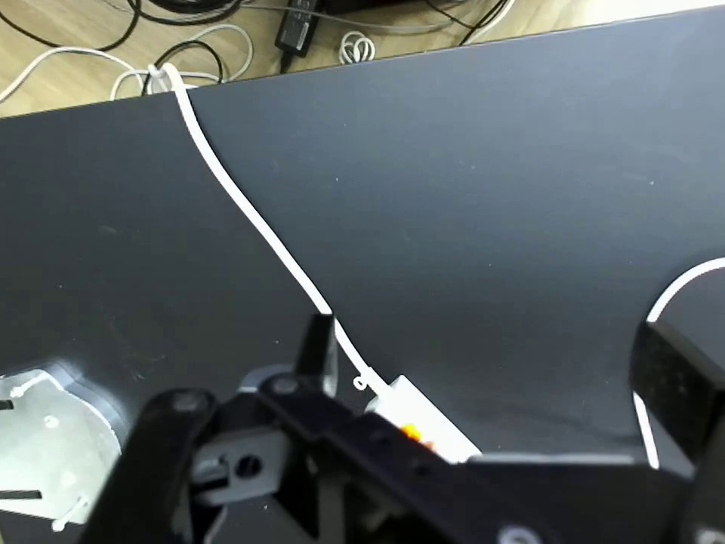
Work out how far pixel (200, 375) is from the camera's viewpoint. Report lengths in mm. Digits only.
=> 579
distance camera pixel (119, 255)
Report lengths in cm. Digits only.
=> 56.0
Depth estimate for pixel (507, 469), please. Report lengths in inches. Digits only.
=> 3.7
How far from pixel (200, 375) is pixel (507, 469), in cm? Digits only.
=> 52.7
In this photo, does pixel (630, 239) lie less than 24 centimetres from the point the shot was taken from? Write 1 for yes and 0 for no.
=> 0
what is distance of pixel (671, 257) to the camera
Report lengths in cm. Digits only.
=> 46.0
